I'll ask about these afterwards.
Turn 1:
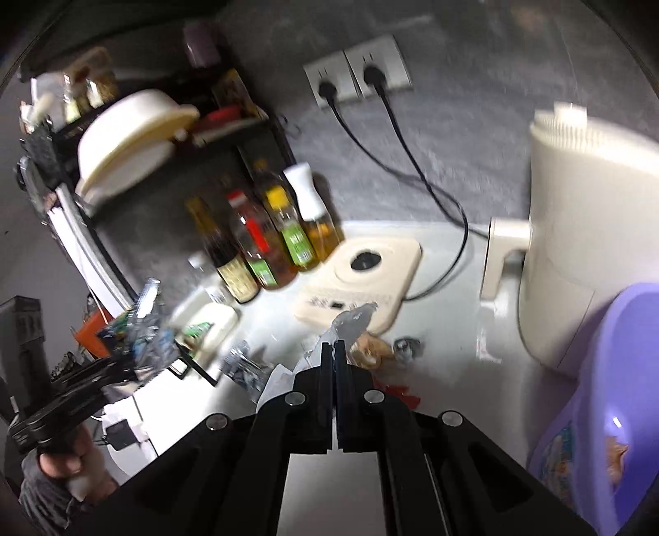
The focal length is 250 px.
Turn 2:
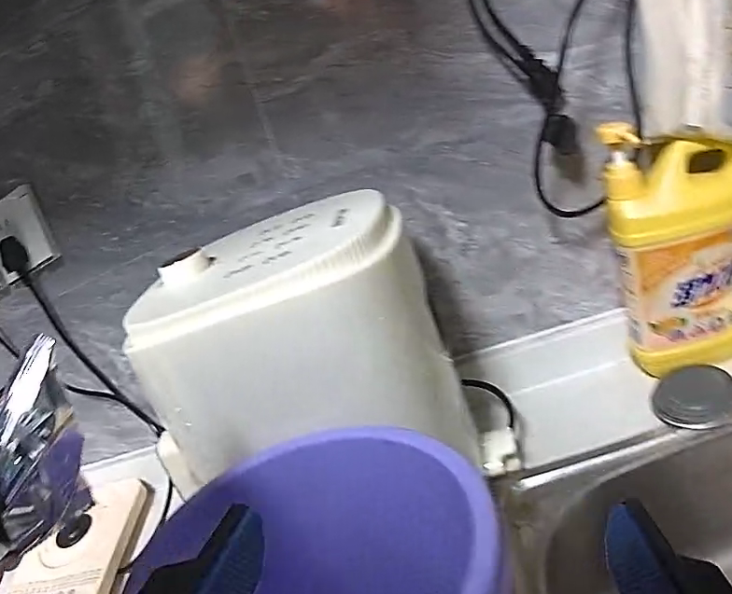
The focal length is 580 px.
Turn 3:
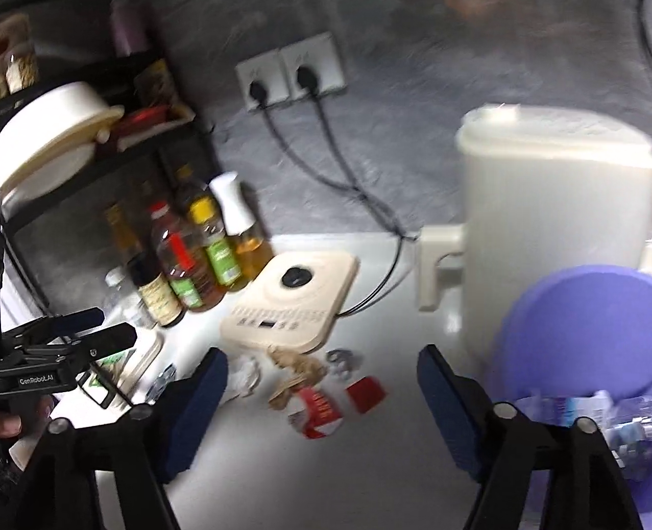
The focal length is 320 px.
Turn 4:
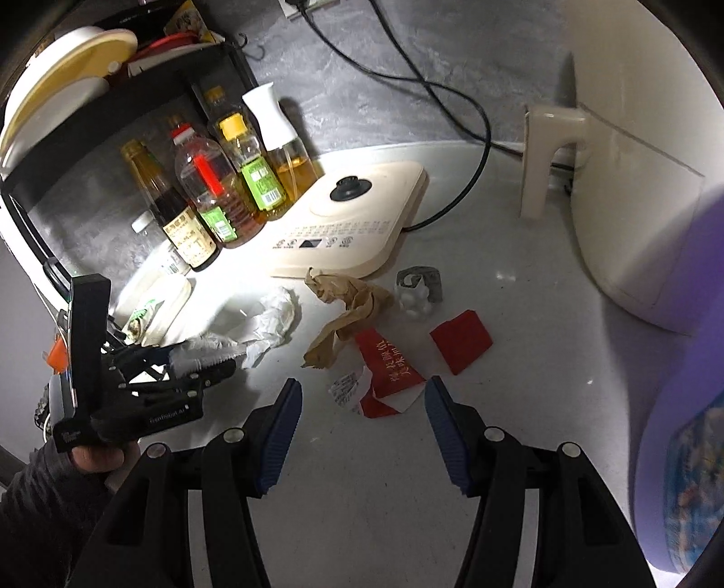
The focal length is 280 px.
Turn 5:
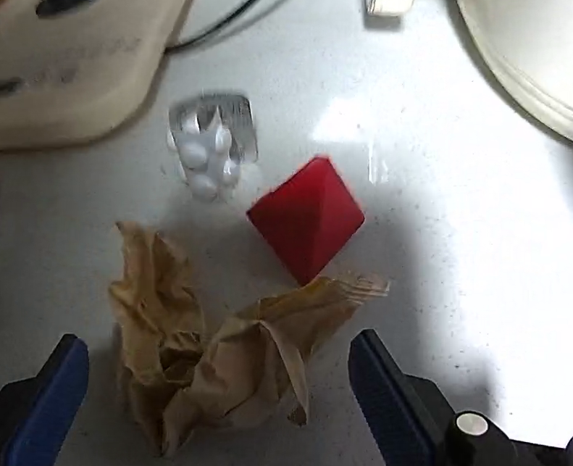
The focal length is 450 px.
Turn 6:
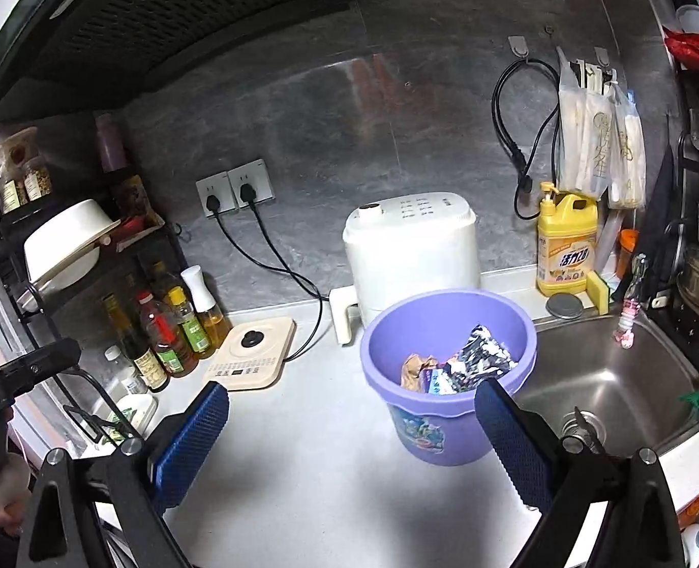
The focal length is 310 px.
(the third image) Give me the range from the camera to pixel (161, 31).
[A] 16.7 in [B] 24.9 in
[A] 16.7 in
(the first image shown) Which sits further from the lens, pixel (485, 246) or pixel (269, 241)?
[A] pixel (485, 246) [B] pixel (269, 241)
[B] pixel (269, 241)
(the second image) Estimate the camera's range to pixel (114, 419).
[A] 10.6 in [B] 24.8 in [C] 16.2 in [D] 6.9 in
[B] 24.8 in
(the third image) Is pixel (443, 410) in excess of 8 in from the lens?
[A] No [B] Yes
[A] No
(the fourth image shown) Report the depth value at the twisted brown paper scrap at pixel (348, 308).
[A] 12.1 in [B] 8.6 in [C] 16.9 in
[B] 8.6 in
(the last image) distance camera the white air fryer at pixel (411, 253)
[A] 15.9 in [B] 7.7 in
[A] 15.9 in
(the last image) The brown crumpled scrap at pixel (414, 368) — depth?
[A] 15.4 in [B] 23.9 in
[A] 15.4 in
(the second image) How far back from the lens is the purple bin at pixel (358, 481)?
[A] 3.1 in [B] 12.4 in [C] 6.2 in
[B] 12.4 in
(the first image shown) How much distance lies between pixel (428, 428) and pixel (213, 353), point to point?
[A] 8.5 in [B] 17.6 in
[B] 17.6 in
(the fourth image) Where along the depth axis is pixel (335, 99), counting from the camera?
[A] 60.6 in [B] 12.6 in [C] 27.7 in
[B] 12.6 in
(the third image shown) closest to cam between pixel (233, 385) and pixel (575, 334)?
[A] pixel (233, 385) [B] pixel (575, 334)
[B] pixel (575, 334)
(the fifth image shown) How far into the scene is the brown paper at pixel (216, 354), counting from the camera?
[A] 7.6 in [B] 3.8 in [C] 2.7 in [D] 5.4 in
[B] 3.8 in
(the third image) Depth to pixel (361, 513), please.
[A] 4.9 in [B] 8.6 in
[B] 8.6 in
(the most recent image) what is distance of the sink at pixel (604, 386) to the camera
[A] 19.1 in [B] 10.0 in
[A] 19.1 in
